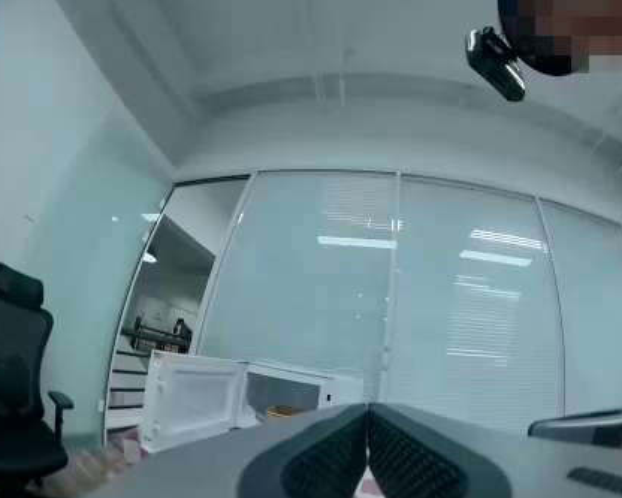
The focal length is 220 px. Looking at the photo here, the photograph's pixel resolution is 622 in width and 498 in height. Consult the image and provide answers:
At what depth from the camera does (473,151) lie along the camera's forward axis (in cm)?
155.3

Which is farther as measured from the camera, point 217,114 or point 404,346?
point 217,114

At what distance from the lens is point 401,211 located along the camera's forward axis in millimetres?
1389

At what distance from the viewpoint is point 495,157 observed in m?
1.487

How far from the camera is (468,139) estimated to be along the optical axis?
5.357ft

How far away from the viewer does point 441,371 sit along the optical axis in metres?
0.862

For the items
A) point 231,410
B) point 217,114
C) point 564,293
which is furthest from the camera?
point 217,114

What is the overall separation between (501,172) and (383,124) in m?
1.082

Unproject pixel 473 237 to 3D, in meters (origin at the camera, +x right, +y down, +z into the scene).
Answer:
(0.997, -0.115, 1.191)

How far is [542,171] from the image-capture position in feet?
4.412

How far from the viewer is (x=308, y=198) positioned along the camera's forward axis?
1.603m

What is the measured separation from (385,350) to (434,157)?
4.904ft

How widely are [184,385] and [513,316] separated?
1508mm

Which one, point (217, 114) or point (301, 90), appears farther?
point (217, 114)

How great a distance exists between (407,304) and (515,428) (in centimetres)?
90.9

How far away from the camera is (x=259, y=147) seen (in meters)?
2.036

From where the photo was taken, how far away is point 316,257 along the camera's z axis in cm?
134.6

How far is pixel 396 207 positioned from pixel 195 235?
7.027 ft

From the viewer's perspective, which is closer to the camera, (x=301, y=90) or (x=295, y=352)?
(x=295, y=352)

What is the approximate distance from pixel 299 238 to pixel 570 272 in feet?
6.117

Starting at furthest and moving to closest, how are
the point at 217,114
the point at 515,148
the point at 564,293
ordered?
the point at 217,114
the point at 515,148
the point at 564,293

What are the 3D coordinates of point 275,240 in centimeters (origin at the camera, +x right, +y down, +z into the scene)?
(-22.3, -5.9, 147.9)

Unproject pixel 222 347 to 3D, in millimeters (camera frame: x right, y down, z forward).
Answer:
(-527, 536, 1208)
